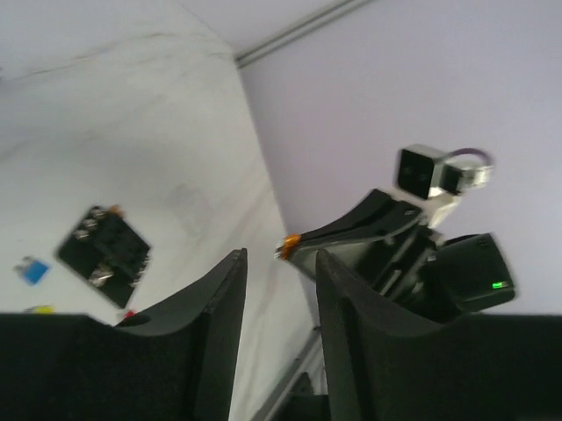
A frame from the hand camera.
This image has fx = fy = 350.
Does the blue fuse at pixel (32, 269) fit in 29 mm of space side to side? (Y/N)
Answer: Y.
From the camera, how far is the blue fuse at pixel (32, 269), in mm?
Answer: About 272 mm.
